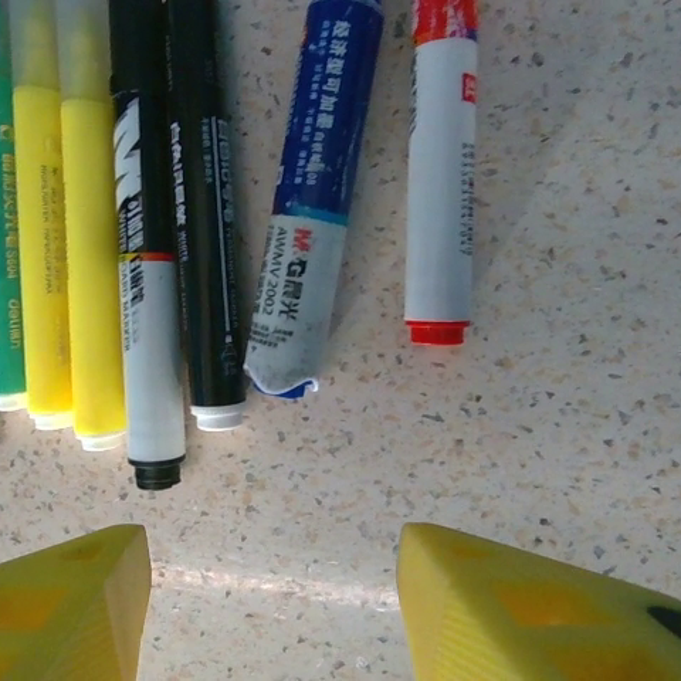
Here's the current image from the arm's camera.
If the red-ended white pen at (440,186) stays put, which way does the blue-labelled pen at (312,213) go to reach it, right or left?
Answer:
Right.
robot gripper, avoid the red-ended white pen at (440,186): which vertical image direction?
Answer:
Down.
